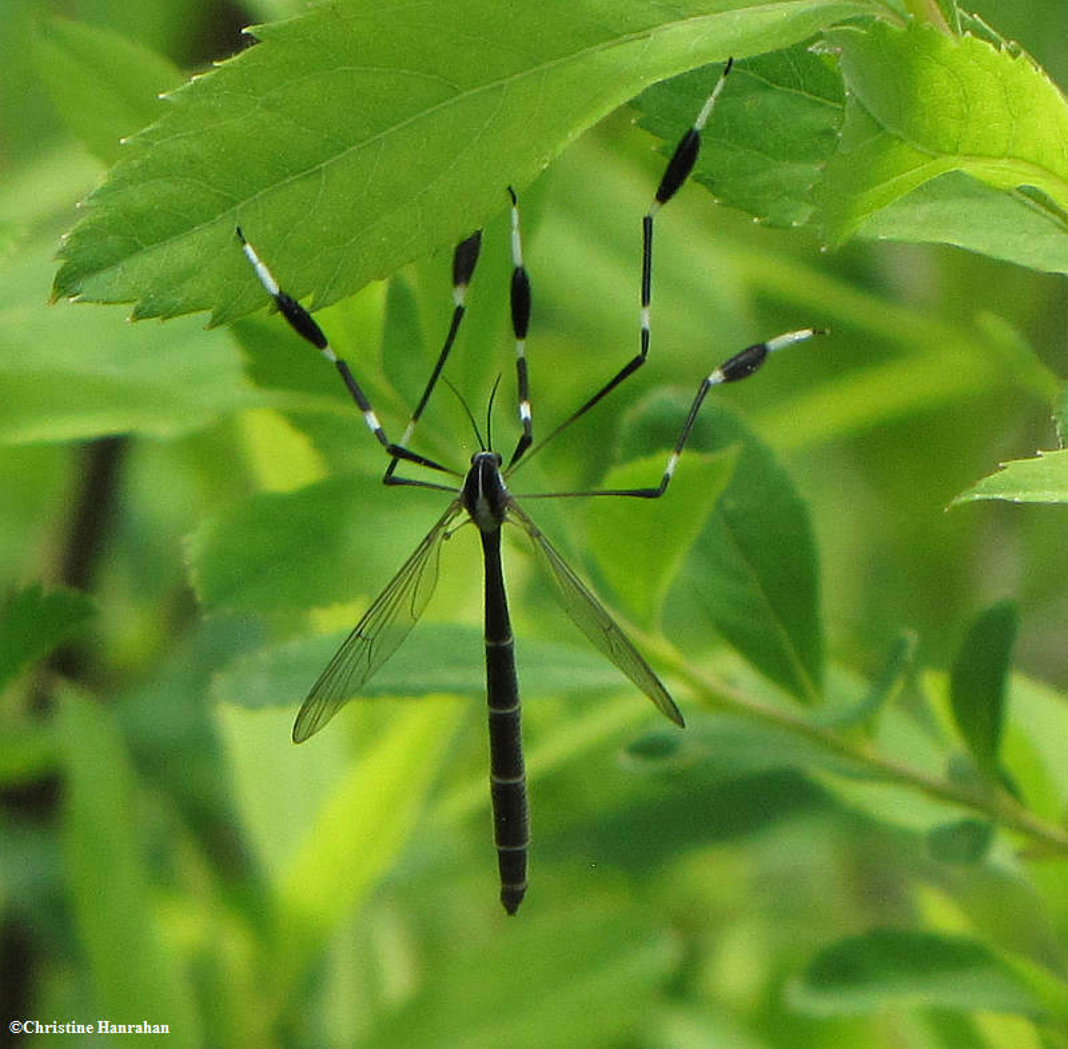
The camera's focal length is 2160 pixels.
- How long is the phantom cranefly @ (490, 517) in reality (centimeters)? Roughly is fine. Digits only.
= 3
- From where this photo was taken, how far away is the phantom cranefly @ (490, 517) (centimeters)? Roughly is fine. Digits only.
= 8
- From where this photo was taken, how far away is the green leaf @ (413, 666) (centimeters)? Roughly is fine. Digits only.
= 7
